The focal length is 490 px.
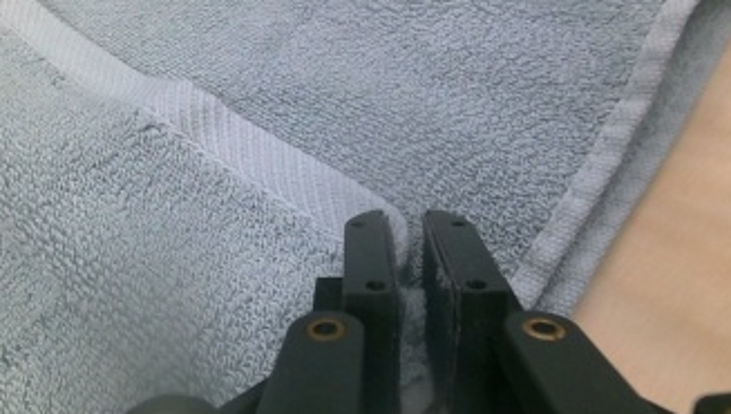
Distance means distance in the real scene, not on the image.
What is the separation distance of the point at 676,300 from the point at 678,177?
30mm

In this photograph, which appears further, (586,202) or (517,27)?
(517,27)

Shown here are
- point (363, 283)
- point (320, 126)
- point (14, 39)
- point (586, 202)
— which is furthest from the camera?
point (14, 39)

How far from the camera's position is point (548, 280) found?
98 millimetres

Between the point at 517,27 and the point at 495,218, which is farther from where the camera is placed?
the point at 517,27

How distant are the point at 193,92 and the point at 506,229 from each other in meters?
0.128

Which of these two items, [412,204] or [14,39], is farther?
[14,39]

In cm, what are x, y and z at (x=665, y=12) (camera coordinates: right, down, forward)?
(8.7, -5.6, 14.2)

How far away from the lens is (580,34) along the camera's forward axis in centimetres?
15.4

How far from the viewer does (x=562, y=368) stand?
60 millimetres

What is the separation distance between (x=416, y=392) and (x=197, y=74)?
0.494 ft

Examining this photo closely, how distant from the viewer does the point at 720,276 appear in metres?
0.119

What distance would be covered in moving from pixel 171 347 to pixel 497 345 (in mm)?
80

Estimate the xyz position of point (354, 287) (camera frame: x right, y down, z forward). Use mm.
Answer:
(-2, 13, 78)

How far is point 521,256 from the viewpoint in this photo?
105 mm

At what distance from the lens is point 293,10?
0.198m

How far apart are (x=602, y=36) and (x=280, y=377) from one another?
143 mm

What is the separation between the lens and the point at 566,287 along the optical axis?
0.099 metres

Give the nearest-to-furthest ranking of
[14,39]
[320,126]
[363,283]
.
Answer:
[363,283], [320,126], [14,39]

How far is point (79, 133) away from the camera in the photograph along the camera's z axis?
182 mm

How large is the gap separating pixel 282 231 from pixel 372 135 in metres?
0.043

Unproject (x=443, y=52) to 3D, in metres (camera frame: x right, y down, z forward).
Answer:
(0.027, -0.053, 0.168)

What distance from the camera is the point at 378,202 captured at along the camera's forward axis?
128mm
